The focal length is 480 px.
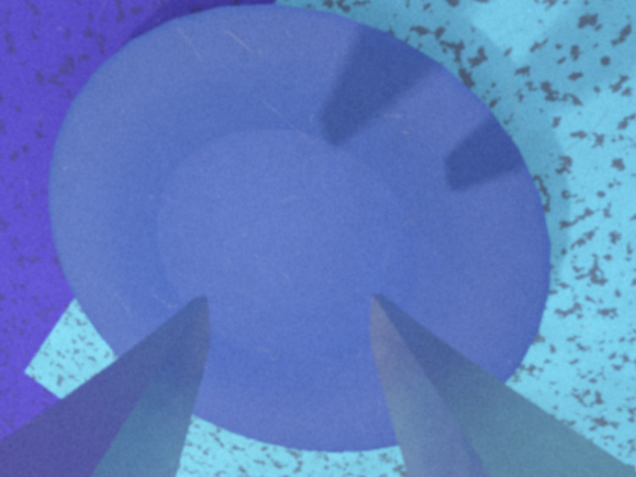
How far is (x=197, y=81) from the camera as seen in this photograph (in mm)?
175

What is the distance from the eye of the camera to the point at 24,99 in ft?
0.68

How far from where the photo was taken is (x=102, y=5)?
0.593 ft

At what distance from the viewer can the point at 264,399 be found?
253mm

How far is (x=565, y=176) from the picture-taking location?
182mm

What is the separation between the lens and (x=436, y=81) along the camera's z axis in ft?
0.51

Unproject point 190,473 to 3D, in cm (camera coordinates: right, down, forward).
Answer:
(-8.9, 16.0, 32.2)

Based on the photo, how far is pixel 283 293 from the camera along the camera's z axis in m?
0.23

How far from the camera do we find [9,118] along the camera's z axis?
0.702 ft

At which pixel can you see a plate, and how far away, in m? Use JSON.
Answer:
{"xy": [296, 214], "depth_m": 0.205}
